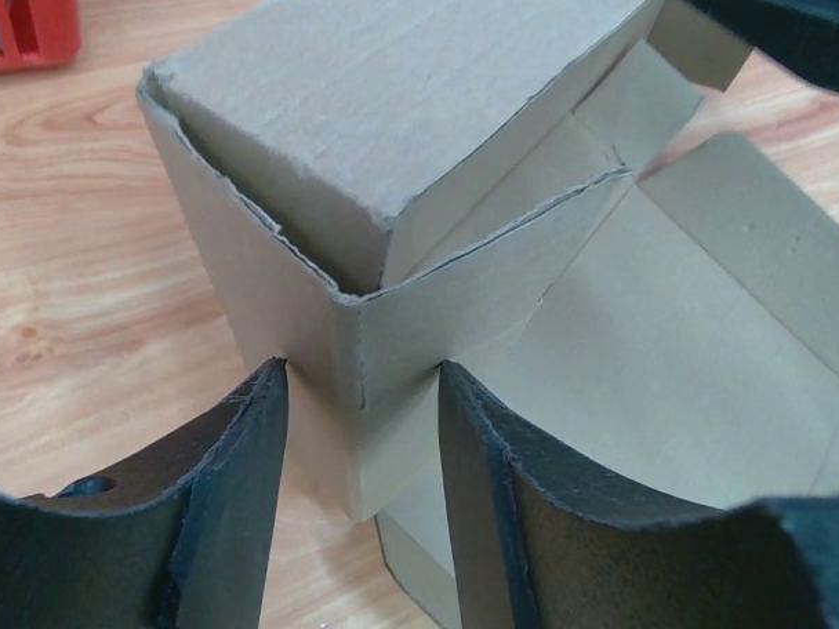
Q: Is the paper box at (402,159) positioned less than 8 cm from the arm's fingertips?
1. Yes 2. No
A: 1.
